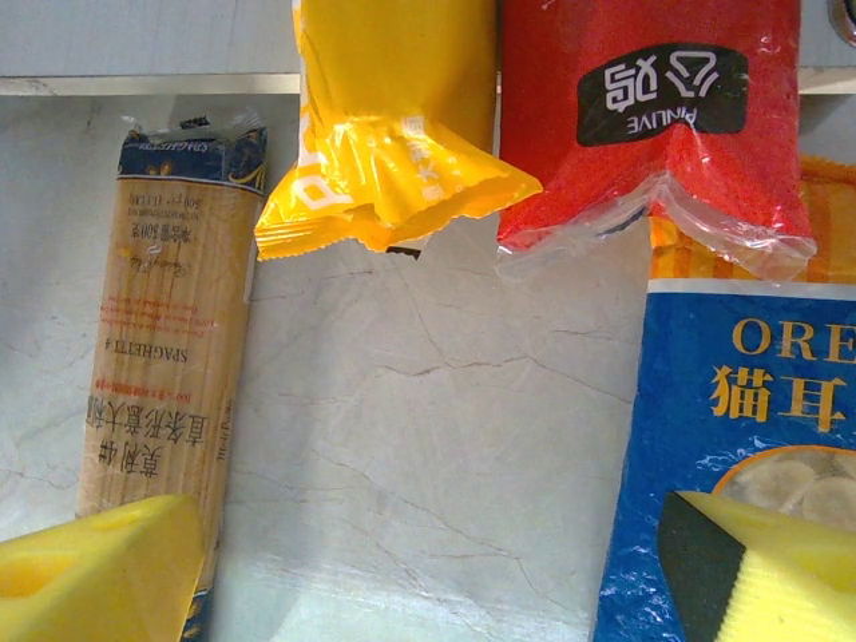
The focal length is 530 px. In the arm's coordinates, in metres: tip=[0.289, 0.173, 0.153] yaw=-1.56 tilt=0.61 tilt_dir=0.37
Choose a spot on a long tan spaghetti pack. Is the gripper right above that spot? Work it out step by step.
Long tan spaghetti pack: at (189, 187)
Where the gripper would land: (505, 435)
Gap right in the image: about -0.141 m
Gap up in the image: about 0.116 m
Image right, in the arm's axes = (cos(yaw), sin(yaw)) = (cos(-1.56), sin(-1.56)) = (0.011, -1.000)
Image up, in the arm's axes = (-sin(yaw), cos(yaw)) = (1.000, 0.011)
Move = gap right * image right + gap up * image up = -0.141 * (0.011, -1.000) + 0.116 * (1.000, 0.011) = (0.114, 0.142) m
Target = tip + move = (0.289, 0.173) + (0.114, 0.142) = (0.403, 0.315) m
Distance to move = sqrt(0.114^2 + 0.142^2) = 0.182 m
Lined up (within 0.02 m)? 0.182 >= 0.02, so no
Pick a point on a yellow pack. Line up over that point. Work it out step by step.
Yellow pack: at (396, 161)
Where the gripper would land: (505, 435)
Gap right in the image: about -0.015 m
Gap up in the image: about 0.081 m
Image right, in the arm's axes = (cos(yaw), sin(yaw)) = (cos(-1.56), sin(-1.56)) = (0.011, -1.000)
Image up, in the arm's axes = (-sin(yaw), cos(yaw)) = (1.000, 0.011)
Move = gap right * image right + gap up * image up = -0.015 * (0.011, -1.000) + 0.081 * (1.000, 0.011) = (0.081, 0.016) m
Target = tip + move = (0.289, 0.173) + (0.081, 0.016) = (0.370, 0.189) m
Distance to move = sqrt(0.081^2 + 0.016^2) = 0.083 m
Lined up to begin with (within 0.02 m)? 0.083 >= 0.02, so no
